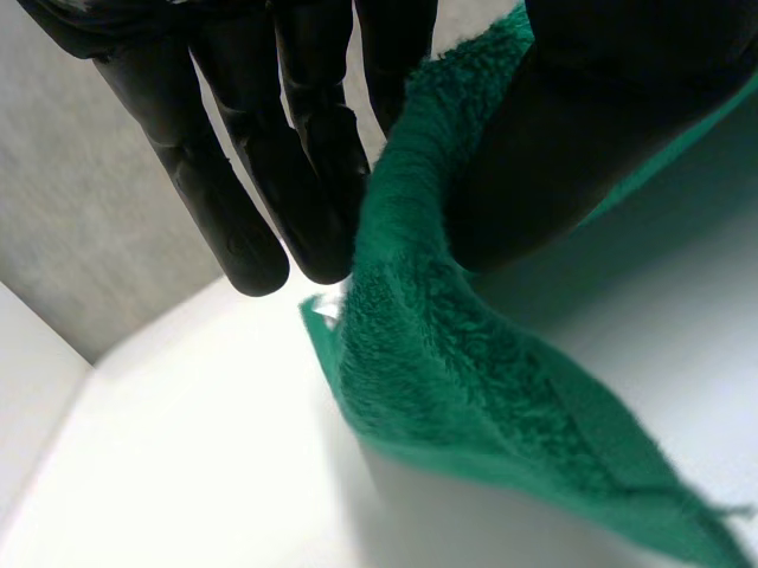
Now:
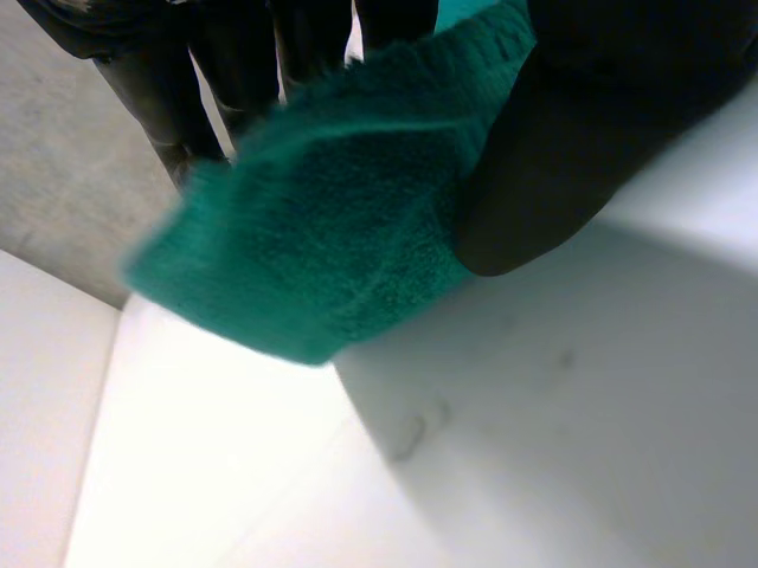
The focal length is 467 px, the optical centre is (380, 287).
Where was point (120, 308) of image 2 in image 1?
[92, 364]
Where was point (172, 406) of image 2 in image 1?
[107, 499]
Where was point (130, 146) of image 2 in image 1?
[154, 229]
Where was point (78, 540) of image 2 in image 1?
out of view
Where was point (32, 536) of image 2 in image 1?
out of view
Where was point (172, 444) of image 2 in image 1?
[94, 541]
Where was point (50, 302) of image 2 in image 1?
[32, 348]
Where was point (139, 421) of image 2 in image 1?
[72, 501]
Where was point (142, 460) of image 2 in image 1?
[61, 547]
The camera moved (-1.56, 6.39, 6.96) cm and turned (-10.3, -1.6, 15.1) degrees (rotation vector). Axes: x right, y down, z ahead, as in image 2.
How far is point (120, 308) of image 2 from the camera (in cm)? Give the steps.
In image 1: (92, 364)
Lens distortion: small
With the camera's turn undone = (92, 364) rotated by (10.3, 1.6, -15.1) degrees = (135, 347)
Parallax in y = 347 - 308 = 39 px
Pixels from centre = 347 - 287 = 60 px
Depth = (focal length * move down - pixels from centre * move ahead) / parallax = (467 * 6.39 - 60 * 6.96) / 39 = (2984.13 - 417.6) / 39 = 2566.53 / 39 = 65.8 cm
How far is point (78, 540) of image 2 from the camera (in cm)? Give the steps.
In image 1: out of view, so can't triangulate
Depth ~ 31.5 cm
